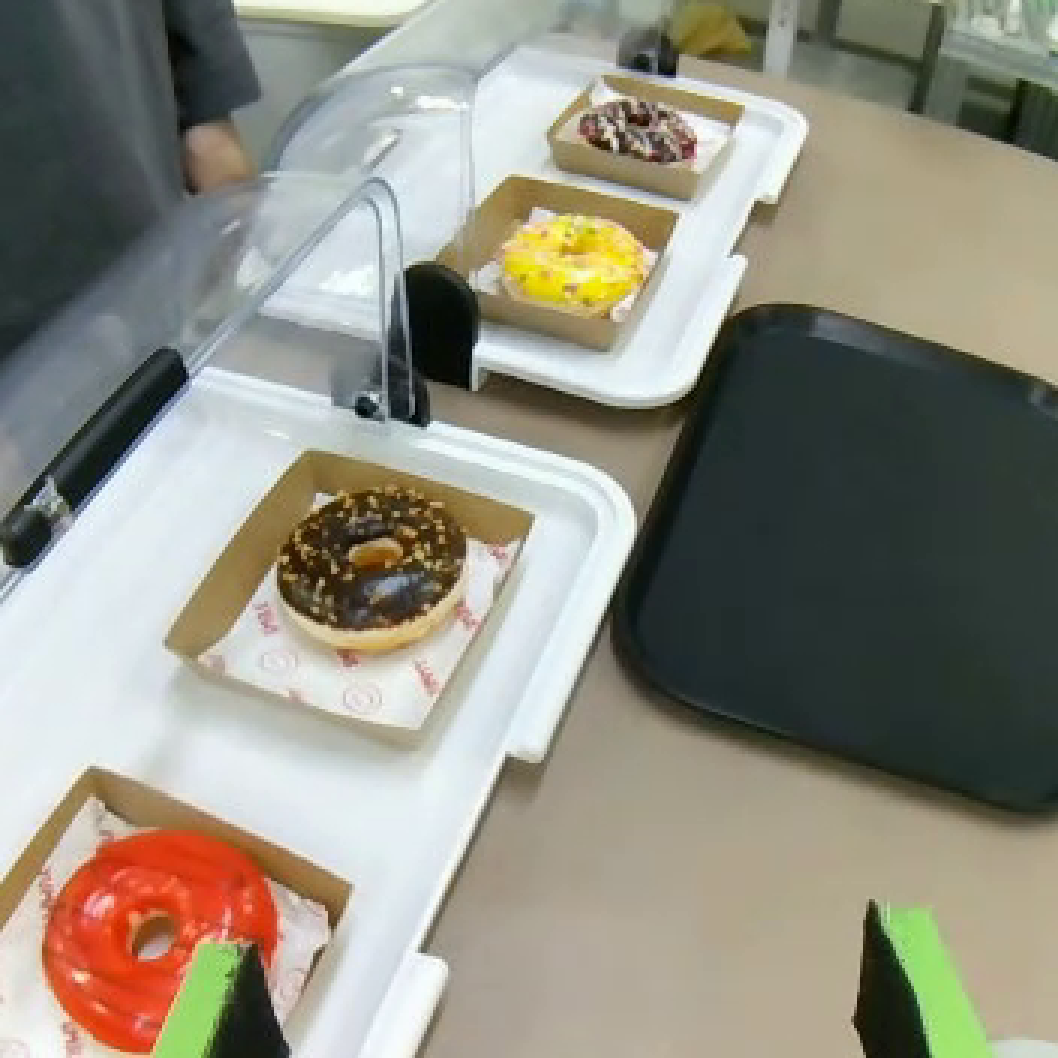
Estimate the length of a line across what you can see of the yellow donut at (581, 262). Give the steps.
Actual size: about 9.5 cm
Edges: (505, 244), (645, 279)
Size in the image = sqrt((645 - 505)^2 + (279 - 244)^2) = 144 px
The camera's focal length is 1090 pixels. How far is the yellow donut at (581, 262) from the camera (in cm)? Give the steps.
Depth = focal length * actual size / size in the image = 1090 * 9.5 / 144 = 71.9 cm
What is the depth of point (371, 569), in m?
0.514
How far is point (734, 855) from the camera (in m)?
0.460
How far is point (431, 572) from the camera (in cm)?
51.2
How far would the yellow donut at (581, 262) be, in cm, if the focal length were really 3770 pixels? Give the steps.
Depth = focal length * actual size / size in the image = 3770 * 9.5 / 144 = 248.7 cm
